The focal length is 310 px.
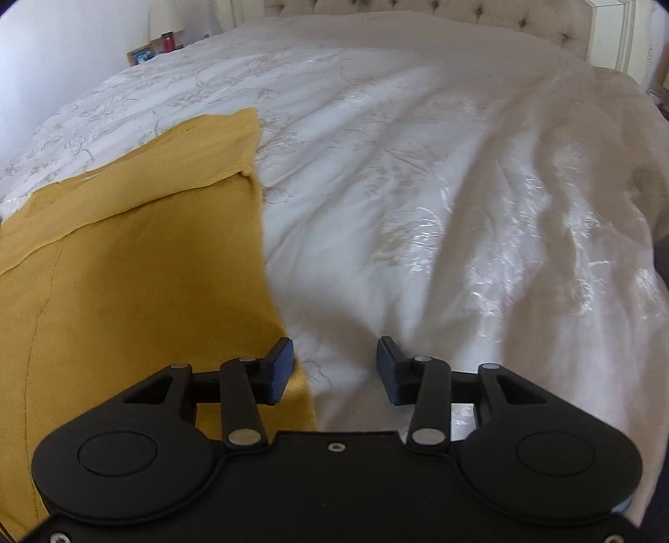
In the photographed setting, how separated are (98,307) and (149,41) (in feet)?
6.092

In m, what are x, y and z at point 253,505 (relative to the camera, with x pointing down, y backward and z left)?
(0.037, -0.039, 0.014)

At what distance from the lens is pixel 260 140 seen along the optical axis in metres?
0.296

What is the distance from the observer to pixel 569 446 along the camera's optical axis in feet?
0.143

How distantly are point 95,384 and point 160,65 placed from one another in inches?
36.65

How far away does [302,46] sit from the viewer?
519 mm

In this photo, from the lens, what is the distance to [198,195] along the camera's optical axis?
9.13 inches

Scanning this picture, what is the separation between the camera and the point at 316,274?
0.583 feet

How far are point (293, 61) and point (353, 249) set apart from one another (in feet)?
1.363

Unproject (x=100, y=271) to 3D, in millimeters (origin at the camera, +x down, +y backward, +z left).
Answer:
(-3, -179, 173)

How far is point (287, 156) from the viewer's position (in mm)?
268

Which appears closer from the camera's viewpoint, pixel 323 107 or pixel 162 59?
pixel 323 107

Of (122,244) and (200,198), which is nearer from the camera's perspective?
(122,244)

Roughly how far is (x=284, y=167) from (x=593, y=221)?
0.268m

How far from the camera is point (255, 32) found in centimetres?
70.3

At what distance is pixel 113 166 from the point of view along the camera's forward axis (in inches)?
11.28

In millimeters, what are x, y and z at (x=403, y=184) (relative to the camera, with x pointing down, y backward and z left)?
(-68, -225, -49)

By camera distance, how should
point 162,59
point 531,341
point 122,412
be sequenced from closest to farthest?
1. point 122,412
2. point 531,341
3. point 162,59

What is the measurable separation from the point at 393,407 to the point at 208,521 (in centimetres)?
10.8

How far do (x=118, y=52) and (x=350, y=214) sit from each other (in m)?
1.800

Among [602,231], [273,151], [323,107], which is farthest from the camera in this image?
[323,107]

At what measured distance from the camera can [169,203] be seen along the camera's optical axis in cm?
22.7

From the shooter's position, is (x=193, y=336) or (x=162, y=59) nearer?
(x=193, y=336)
